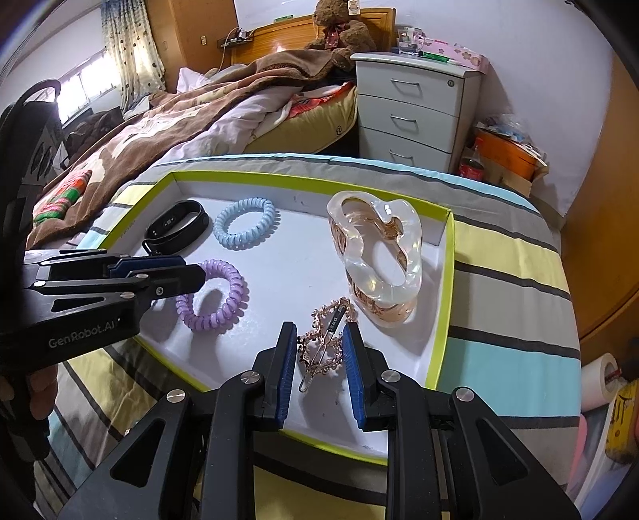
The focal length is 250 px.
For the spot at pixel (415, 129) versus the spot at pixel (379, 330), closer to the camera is the spot at pixel (379, 330).
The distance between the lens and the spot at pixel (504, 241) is 163 mm.
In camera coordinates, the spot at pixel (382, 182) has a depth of 217 mm.
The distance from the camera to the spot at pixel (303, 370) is 121 mm.
